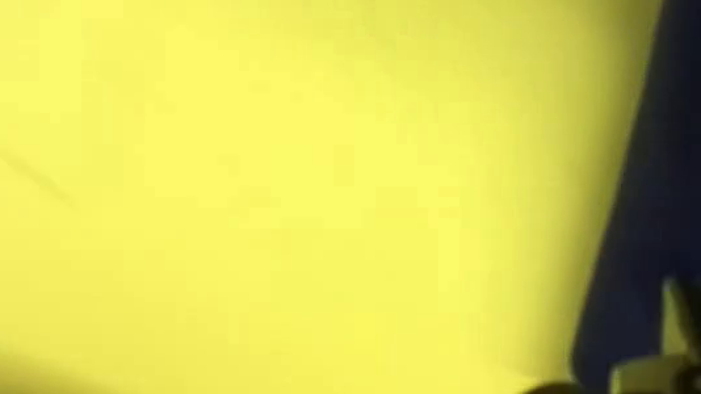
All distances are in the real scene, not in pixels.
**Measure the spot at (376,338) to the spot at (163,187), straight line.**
Estimated: 7.8 centimeters.

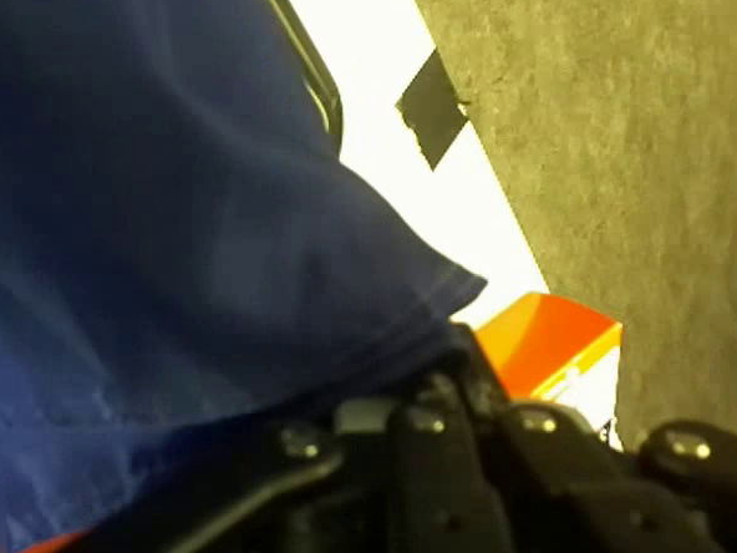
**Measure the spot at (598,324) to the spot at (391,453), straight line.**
Estimated: 39.6 centimeters.

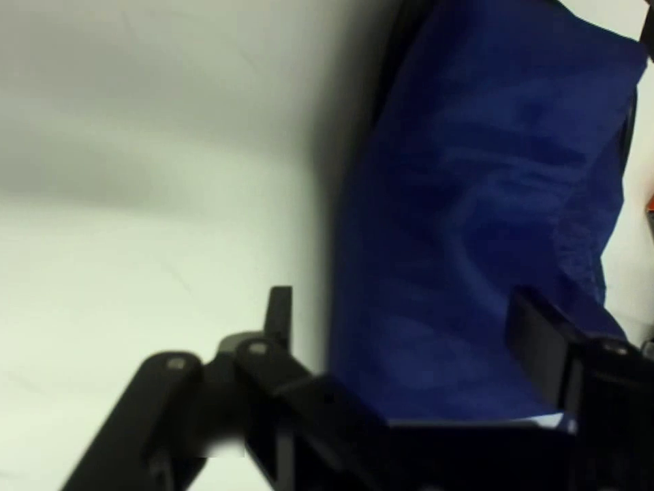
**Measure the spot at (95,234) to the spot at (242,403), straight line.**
Estimated: 11.9 centimeters.

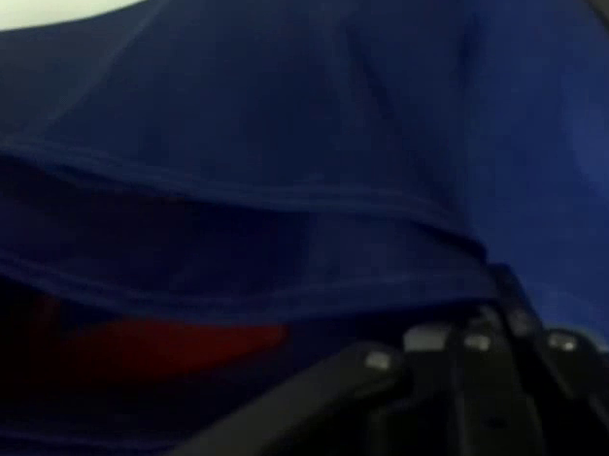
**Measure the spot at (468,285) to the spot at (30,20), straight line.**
Estimated: 21.5 centimeters.

